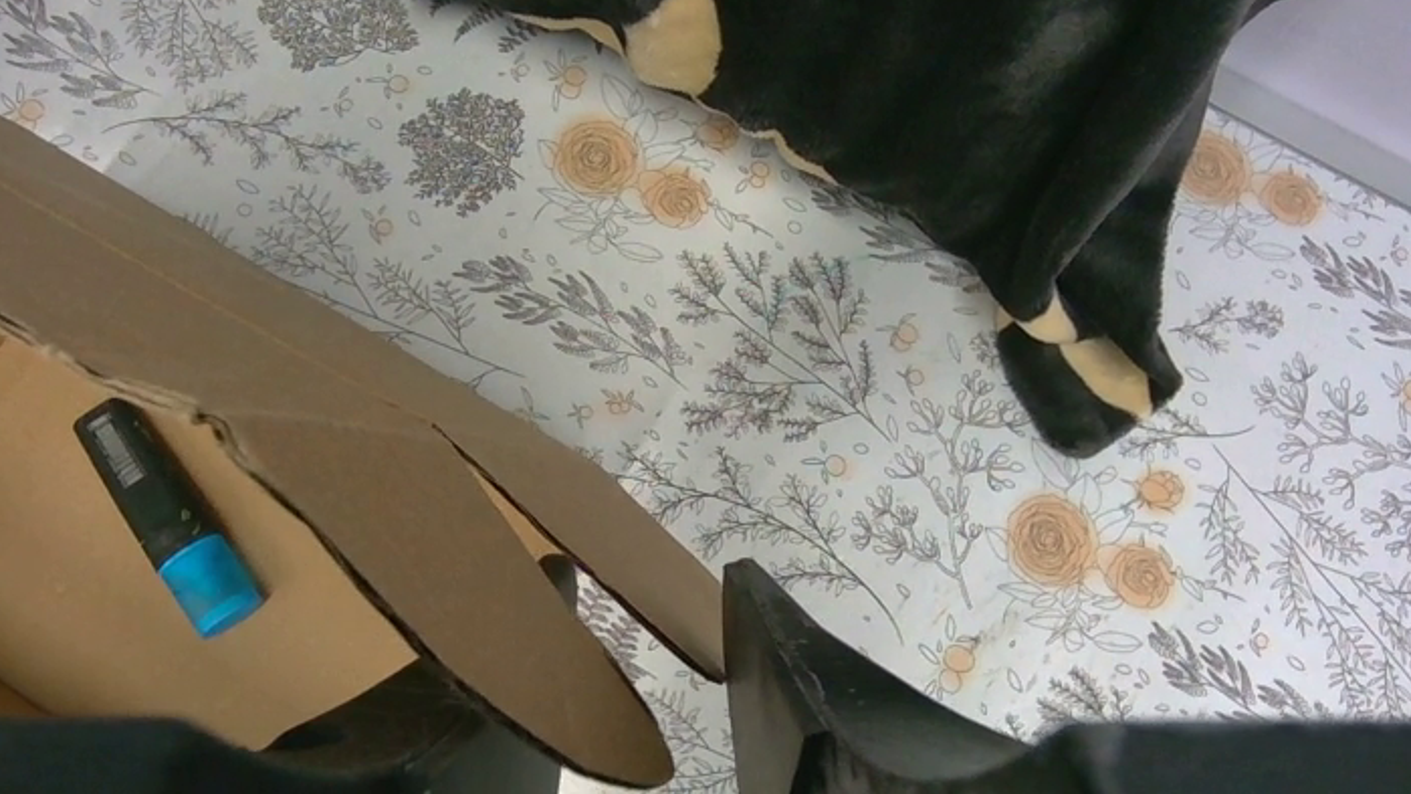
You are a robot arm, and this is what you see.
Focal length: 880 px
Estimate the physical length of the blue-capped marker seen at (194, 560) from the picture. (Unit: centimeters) 10.5 centimetres
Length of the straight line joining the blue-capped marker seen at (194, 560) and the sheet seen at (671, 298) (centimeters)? 22.0 centimetres
